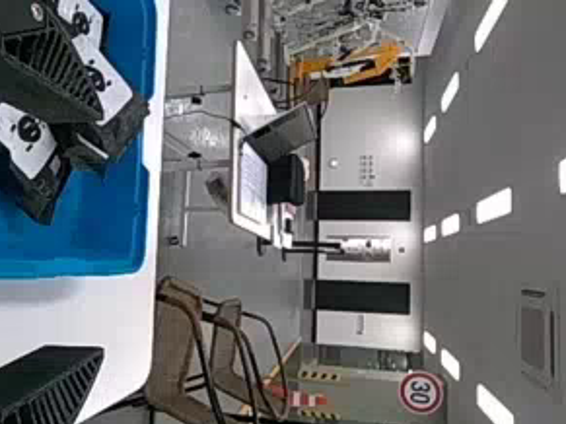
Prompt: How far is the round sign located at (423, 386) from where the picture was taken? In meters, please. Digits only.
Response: 4.562

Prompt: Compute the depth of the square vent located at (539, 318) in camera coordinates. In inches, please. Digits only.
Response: 147.2

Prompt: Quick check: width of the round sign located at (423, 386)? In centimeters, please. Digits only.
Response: 44.8

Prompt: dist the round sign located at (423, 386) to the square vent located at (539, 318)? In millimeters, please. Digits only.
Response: 1420

